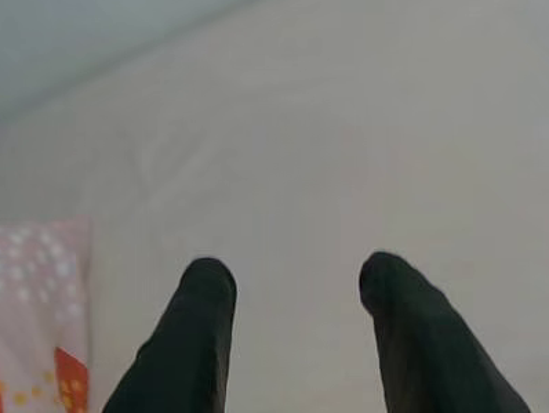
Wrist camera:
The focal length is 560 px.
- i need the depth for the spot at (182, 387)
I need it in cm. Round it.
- 7 cm
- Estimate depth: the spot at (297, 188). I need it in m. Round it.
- 0.56 m
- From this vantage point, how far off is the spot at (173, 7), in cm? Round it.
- 81 cm
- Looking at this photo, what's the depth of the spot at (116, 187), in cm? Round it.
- 66 cm
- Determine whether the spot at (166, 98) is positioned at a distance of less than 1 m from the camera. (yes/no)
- yes
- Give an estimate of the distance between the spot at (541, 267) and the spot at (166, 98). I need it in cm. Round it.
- 51 cm
